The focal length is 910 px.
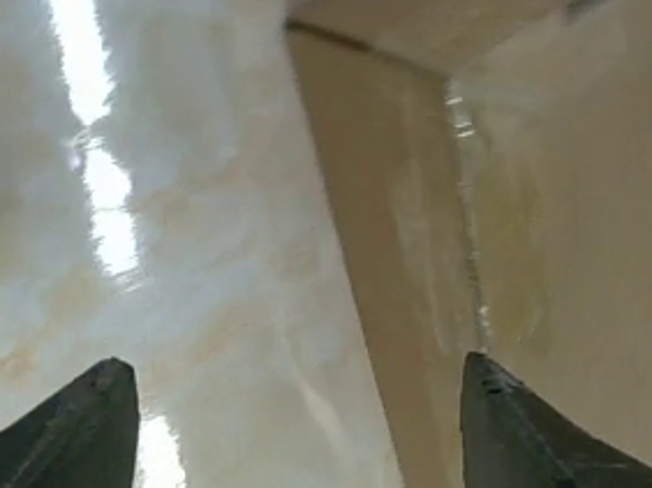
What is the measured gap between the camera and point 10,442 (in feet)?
0.341

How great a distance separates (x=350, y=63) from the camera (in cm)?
18.3

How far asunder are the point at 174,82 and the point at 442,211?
61 mm

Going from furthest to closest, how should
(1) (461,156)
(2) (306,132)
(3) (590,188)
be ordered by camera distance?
(2) (306,132) → (3) (590,188) → (1) (461,156)

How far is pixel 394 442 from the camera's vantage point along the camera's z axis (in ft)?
0.916

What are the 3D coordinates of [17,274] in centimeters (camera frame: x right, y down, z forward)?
(-6.3, 0.6, 18.1)

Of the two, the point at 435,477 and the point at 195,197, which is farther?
the point at 435,477

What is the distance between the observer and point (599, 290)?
211mm

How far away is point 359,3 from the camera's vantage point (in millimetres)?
194

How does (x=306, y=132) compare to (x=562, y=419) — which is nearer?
(x=562, y=419)

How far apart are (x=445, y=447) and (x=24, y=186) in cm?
13.0

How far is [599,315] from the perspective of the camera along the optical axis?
21.5cm

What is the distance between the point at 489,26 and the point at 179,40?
0.204 ft

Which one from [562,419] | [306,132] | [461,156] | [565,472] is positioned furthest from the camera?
[306,132]

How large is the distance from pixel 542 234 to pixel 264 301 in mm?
72

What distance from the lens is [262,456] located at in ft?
0.807

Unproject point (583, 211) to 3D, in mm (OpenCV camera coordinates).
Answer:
(55, -7, 195)

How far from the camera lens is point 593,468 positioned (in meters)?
0.097

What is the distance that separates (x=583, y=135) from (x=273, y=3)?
0.071 meters

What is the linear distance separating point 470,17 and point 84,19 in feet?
0.241

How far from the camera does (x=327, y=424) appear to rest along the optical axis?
257mm

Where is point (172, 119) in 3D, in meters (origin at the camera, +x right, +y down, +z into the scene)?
(-0.032, -0.026, 0.190)

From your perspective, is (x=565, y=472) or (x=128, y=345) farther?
(x=128, y=345)
